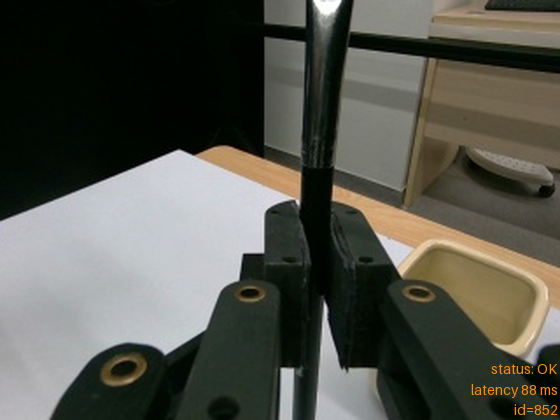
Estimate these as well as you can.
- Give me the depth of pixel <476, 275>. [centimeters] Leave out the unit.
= 26.3
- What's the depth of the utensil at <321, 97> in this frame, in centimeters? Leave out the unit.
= 7.9
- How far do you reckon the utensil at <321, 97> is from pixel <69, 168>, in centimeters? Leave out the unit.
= 128.2
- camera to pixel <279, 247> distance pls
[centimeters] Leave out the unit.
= 8.2
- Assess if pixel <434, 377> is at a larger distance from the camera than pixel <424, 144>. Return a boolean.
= False
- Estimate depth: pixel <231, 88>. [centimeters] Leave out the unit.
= 150.7
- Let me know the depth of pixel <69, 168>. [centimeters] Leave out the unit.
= 117.2
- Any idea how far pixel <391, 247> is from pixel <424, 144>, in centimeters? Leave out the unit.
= 120.1
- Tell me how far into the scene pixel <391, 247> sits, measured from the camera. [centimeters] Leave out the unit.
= 43.3
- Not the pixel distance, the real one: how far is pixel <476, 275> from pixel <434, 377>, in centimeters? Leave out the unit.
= 24.1
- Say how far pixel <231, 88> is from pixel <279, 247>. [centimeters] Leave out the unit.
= 151.9
